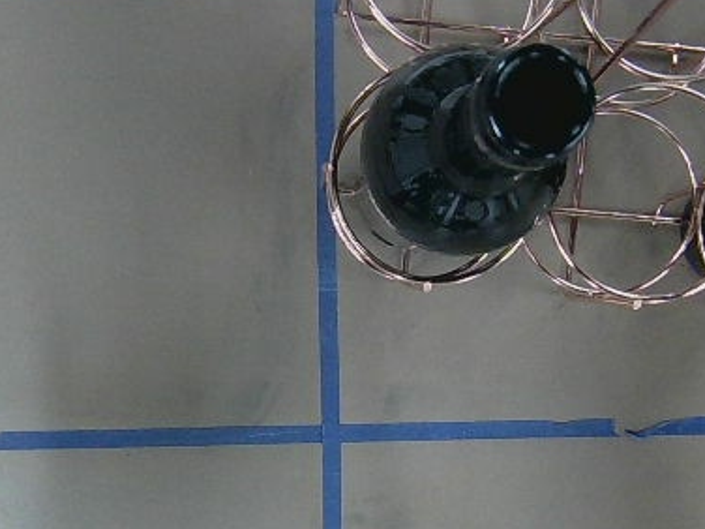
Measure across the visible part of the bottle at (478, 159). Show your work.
Actual size ≈ 6.8 cm
Endpoints: (474, 48), (482, 252)
Size in the image = √((482 - 474)² + (252 - 48)²) = 204 px
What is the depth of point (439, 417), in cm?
46.3
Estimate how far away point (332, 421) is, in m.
0.461
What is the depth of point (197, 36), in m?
0.438
